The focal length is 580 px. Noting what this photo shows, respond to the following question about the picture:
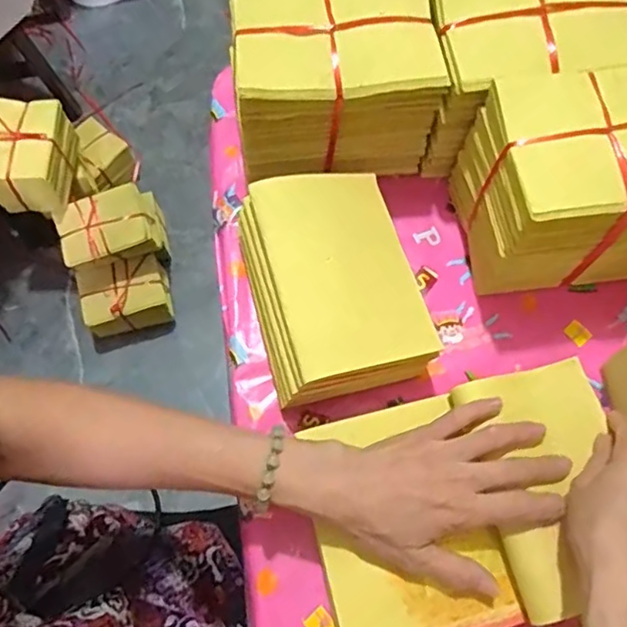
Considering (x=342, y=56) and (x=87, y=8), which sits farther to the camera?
(x=87, y=8)

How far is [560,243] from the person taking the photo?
42.0 centimetres

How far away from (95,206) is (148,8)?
740 mm

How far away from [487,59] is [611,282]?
231mm

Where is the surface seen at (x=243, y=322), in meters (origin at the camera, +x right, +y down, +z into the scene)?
(-0.060, 0.007, 0.500)

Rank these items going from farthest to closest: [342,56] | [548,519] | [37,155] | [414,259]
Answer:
1. [37,155]
2. [414,259]
3. [342,56]
4. [548,519]

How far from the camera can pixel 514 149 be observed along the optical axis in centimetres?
40.1

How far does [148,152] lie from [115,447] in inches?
46.84

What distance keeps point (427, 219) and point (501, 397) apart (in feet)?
0.624

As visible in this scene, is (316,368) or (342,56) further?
(342,56)

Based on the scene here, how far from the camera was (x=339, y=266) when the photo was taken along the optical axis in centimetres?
43.4

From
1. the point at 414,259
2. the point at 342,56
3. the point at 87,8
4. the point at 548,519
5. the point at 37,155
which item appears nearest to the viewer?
the point at 548,519

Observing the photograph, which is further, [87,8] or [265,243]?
[87,8]

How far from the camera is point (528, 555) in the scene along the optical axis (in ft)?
1.290

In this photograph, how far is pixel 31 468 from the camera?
0.354 meters

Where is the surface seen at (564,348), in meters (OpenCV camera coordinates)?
(0.216, 0.030, 0.496)

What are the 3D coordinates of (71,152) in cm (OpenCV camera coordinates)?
(-45.1, -30.0, 108.7)

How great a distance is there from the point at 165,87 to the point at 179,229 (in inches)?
16.51

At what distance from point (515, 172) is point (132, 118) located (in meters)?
1.284

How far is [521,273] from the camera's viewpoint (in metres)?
0.477

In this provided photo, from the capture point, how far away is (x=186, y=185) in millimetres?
1348

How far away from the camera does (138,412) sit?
1.216ft

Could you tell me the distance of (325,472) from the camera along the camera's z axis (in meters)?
0.387
